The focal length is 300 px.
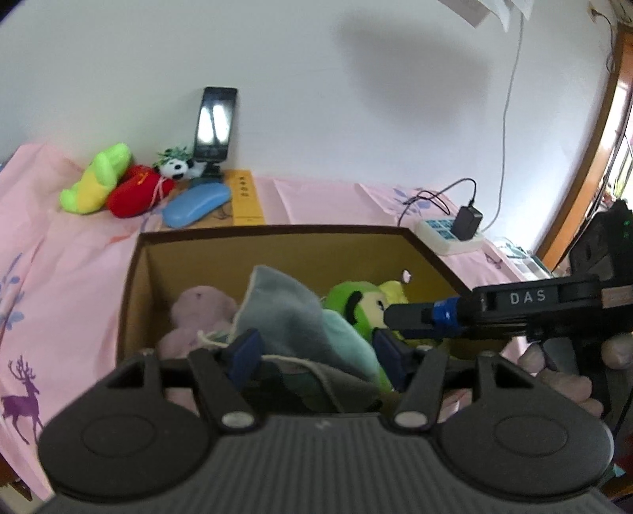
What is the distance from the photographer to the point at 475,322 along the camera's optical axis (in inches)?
5.85

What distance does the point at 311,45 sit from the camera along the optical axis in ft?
1.668

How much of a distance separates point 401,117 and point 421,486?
78.9 cm

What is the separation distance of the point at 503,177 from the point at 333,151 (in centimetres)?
66.5

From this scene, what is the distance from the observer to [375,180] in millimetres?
787

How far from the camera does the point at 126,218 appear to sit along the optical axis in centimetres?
43.4

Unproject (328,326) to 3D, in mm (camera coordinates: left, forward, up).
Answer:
(-1, 233, -50)

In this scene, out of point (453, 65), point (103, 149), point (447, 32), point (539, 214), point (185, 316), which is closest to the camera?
point (185, 316)

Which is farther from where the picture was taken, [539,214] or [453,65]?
[539,214]

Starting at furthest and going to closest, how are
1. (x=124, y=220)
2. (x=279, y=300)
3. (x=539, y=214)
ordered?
(x=539, y=214) → (x=124, y=220) → (x=279, y=300)

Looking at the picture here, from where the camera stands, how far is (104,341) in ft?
0.826

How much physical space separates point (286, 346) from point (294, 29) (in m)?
0.619

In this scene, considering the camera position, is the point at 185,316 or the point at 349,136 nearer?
the point at 185,316

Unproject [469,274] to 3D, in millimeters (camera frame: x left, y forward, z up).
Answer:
(-279, 534, -22)

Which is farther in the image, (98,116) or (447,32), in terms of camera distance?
(447,32)

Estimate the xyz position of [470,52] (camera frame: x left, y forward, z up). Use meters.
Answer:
(-0.402, 0.593, 0.589)

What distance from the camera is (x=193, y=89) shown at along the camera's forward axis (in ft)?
1.614

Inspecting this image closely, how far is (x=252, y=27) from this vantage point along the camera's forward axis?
0.447m

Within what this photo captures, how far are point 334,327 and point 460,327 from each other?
4.06 inches

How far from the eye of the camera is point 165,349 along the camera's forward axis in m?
0.229

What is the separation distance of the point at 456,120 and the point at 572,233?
125.9 cm

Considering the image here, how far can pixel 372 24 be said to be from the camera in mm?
501

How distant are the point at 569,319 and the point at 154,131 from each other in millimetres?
723
